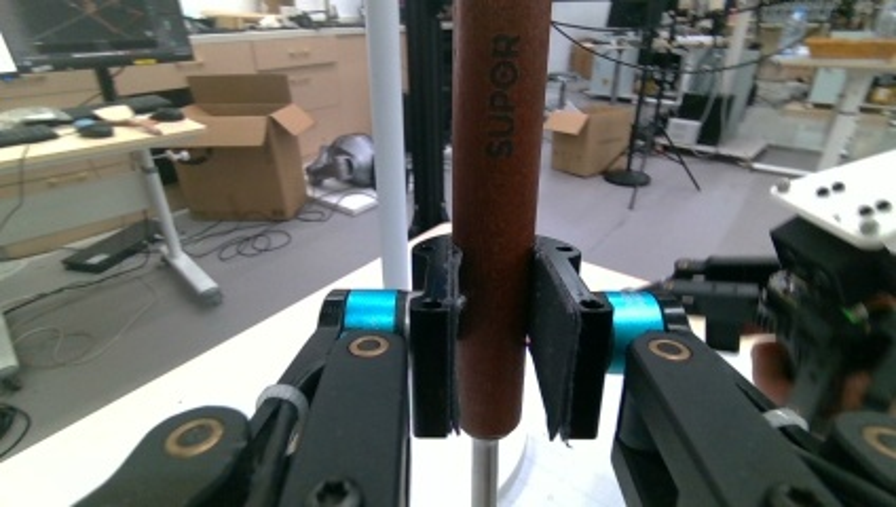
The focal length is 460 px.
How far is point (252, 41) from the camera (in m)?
2.41
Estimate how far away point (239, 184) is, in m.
2.19
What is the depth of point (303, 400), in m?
0.07
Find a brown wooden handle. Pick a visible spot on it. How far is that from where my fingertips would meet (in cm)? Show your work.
Where the fingertips would meet: pixel (489, 278), depth: about 11.2 cm
Brown wooden handle: pixel (501, 26), depth: about 7.9 cm
Ahead = object depth - fingertip depth = 7.9 - 11.2 = -3.3 cm
Right of the fingertips: about -0.1 cm
Down from the fingertips: about -4.6 cm
Distance = sqrt(ahead^2 + right^2 + down^2) = sqrt((-3.3)^2 + (-0.1)^2 + (-4.6)^2) = 5.7 cm
